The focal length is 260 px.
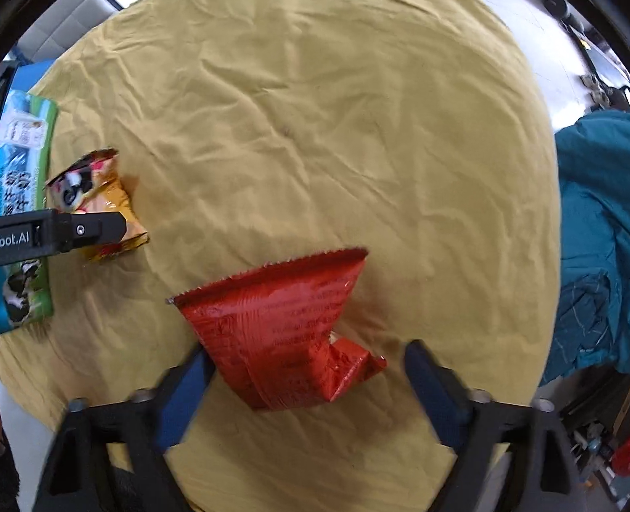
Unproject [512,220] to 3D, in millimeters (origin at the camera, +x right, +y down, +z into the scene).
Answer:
(124, -24, 127)

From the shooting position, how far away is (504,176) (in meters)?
0.12

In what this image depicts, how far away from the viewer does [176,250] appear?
158 mm

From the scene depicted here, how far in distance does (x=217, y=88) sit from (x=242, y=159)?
6.5 cm

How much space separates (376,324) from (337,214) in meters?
0.07

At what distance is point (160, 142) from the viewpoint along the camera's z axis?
156mm

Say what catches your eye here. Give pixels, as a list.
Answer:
- red snack bag [282, 322]

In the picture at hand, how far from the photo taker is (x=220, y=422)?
17.0 cm

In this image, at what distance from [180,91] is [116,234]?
11.7 cm

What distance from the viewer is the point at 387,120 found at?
132 mm

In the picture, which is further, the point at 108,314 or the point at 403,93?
the point at 108,314

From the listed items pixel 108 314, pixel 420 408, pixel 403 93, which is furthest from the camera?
pixel 108 314

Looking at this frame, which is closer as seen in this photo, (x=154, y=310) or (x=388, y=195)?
(x=388, y=195)

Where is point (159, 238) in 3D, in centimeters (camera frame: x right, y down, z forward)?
(-11.0, -1.4, 16.0)

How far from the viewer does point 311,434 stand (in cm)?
15.9

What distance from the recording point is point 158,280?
0.534 ft

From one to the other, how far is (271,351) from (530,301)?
0.577 feet

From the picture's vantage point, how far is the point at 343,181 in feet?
0.46
